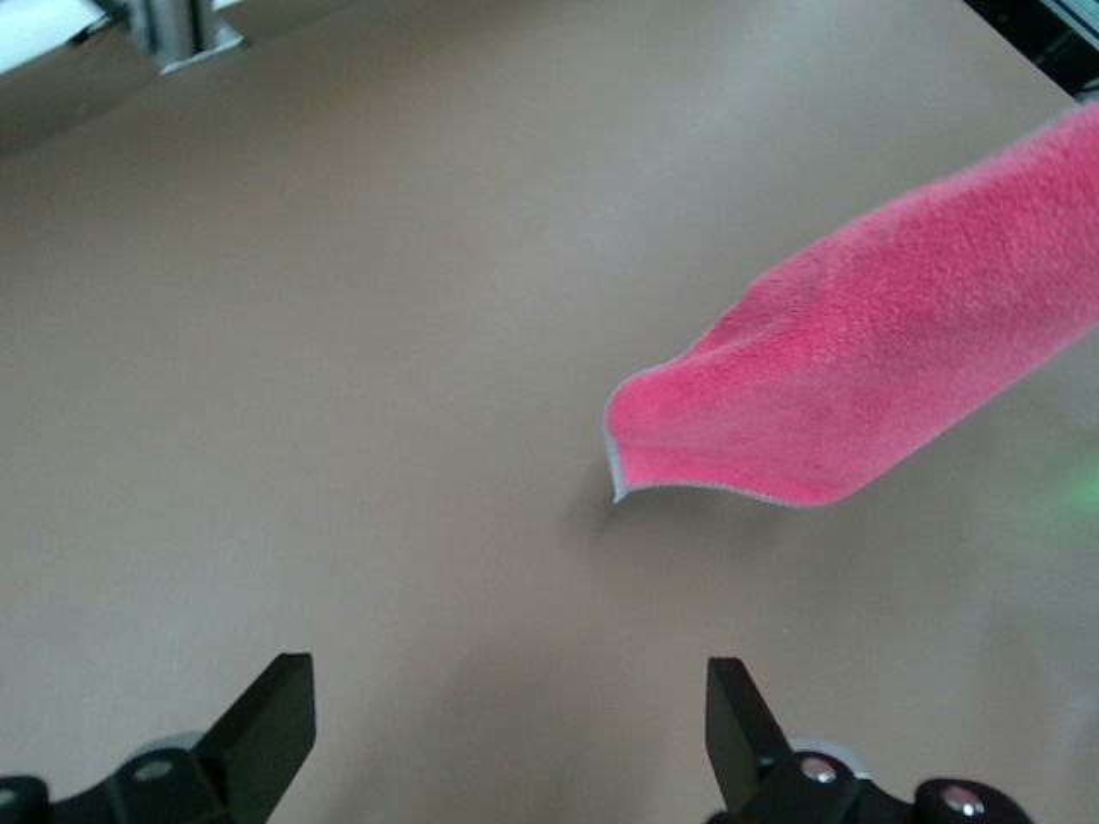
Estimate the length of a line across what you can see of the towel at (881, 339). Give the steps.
Real size ~ 9.5 cm
Edge pixels: (819, 243), (941, 431)
Size in pixels = sqrt((941 - 819)**2 + (431 - 243)**2) = 224 px
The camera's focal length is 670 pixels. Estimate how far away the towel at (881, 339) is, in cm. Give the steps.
Distance from the camera = focal length * real size / size in pixels = 670 * 9.5 / 224 = 28.4 cm
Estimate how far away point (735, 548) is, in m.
0.483
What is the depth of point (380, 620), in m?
0.372
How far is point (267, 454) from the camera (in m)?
0.387
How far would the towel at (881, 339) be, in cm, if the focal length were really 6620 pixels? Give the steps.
Distance from the camera = focal length * real size / size in pixels = 6620 * 9.5 / 224 = 280.8 cm
